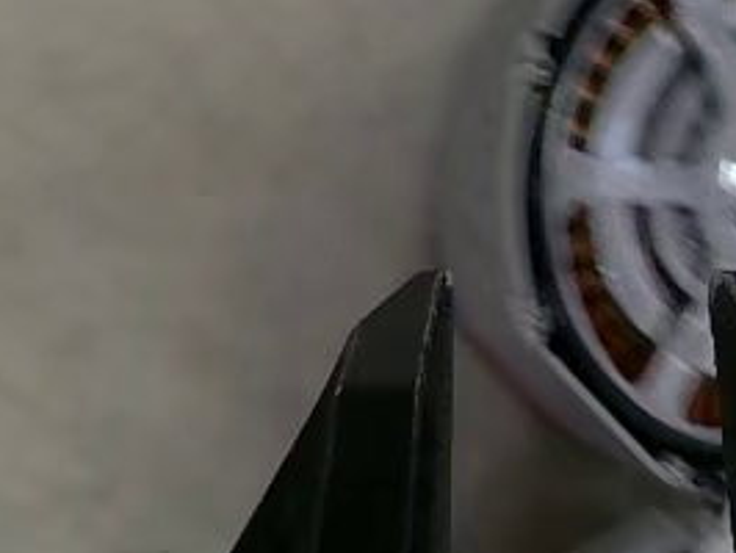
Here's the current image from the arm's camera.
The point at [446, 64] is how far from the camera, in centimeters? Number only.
14.8
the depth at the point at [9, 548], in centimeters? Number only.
13.3
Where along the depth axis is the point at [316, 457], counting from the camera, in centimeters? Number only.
7.7
